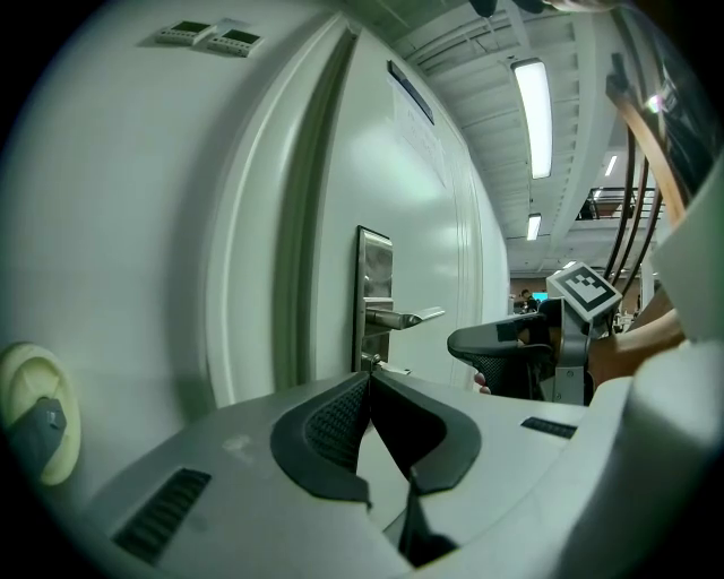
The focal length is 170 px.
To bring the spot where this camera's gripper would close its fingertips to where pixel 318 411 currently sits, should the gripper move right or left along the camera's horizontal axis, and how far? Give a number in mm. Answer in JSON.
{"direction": "left", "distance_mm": 28}

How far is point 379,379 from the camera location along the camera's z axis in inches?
3.68

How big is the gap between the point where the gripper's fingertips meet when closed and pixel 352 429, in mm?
42

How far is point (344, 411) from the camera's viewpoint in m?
0.08

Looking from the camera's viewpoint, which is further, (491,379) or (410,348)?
(410,348)

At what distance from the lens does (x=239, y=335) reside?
149 millimetres

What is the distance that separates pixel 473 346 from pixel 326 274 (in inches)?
7.10

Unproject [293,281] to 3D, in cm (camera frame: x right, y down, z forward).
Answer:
(-8.3, -0.9, 18.8)

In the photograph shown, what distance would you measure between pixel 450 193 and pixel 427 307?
46.2 cm

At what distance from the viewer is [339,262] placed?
0.685ft

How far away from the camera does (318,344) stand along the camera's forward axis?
0.616 ft

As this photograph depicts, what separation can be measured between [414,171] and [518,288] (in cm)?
507.8

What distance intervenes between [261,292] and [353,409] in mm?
149

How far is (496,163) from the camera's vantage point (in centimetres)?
130.5

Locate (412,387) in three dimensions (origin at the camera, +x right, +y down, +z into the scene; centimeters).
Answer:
(2.5, 5.2, 8.2)

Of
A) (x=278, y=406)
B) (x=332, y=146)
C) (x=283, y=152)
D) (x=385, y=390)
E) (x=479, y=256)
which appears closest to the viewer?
(x=278, y=406)

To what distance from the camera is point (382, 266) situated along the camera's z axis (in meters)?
0.25

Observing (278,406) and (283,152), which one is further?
(283,152)

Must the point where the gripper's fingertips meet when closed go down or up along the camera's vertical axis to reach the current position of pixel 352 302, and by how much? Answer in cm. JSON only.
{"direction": "up", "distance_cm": 3.6}

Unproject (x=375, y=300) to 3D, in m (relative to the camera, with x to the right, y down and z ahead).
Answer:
(0.013, 0.016, 0.240)

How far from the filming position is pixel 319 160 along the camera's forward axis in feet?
0.63

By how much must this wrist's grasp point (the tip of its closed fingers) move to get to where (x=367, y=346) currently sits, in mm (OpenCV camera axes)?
(-6, 27, 121)

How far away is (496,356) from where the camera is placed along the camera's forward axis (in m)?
0.14

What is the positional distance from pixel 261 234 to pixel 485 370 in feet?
0.94

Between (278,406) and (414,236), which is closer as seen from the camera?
(278,406)

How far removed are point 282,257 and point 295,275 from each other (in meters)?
0.03

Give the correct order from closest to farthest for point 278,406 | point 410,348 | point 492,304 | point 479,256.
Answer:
1. point 278,406
2. point 410,348
3. point 479,256
4. point 492,304
